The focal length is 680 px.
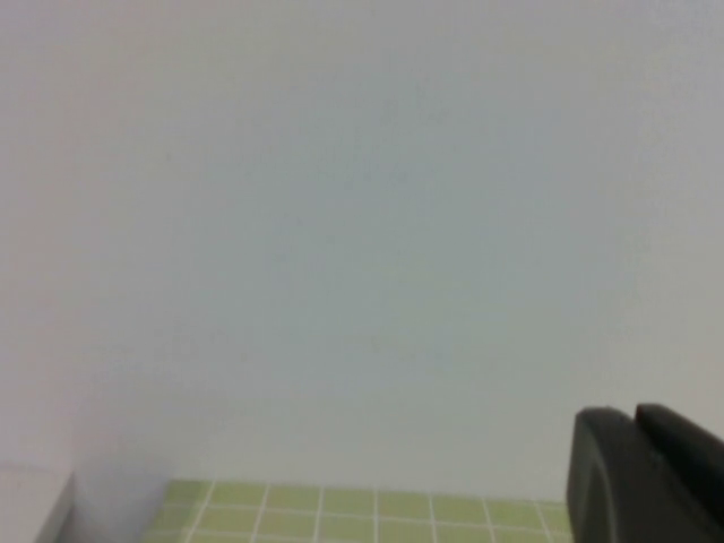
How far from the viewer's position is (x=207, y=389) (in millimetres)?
549

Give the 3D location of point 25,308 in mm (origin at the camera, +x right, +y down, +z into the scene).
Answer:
(-252, 16, 525)

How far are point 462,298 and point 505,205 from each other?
78mm

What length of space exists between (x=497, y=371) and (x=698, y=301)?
160 millimetres

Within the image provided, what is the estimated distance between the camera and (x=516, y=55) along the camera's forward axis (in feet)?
1.50

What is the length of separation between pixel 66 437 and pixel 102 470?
4.0 centimetres

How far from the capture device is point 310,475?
0.57 m

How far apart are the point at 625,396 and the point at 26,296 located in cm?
47.1

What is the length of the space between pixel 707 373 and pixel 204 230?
1.333 ft

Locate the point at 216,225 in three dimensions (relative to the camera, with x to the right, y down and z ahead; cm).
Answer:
(-10.5, -4.6, 50.8)

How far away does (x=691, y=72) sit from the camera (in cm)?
46.1

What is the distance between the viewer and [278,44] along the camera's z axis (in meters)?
0.46

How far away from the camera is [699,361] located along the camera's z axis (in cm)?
54.1

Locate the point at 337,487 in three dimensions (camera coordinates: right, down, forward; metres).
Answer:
(-0.018, 0.171, 0.589)

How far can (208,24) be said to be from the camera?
1.508 ft

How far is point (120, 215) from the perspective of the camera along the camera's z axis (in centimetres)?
50.6

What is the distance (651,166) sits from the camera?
487 mm

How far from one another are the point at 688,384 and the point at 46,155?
512mm
